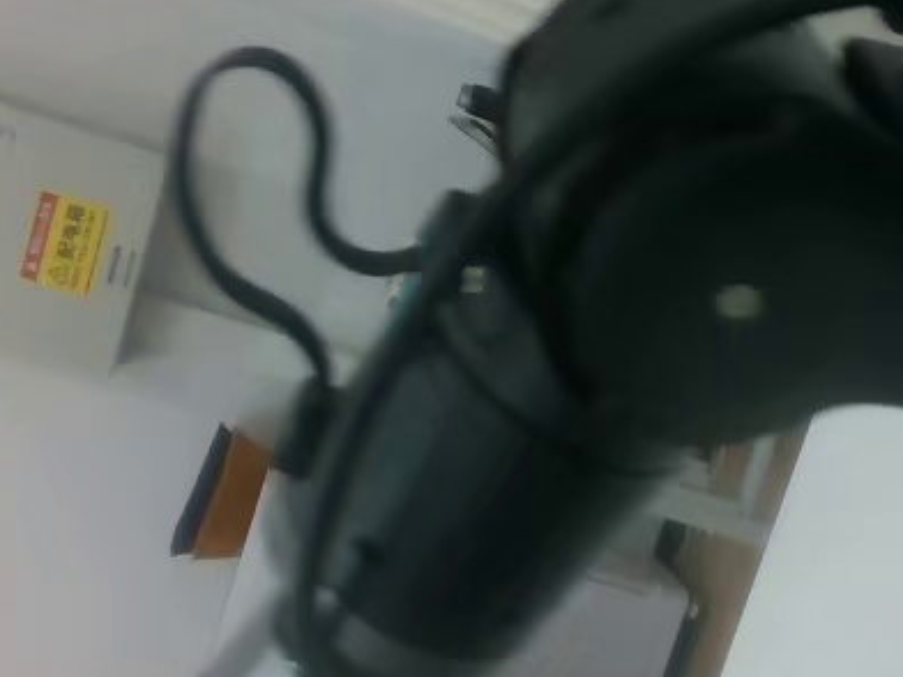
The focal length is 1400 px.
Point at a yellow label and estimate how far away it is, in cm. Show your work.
Location: (72, 240)
Edges: (54, 288), (76, 198)
Apparent size = sqrt((76 - 54)**2 + (288 - 198)**2) = 93 px
Real size ~ 19.7 cm
Depth = focal length * real size / apparent size = 1400 * 19.7 / 93 = 296.6 cm
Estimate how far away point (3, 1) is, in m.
2.763
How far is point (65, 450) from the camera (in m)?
3.124
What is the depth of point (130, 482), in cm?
317.6
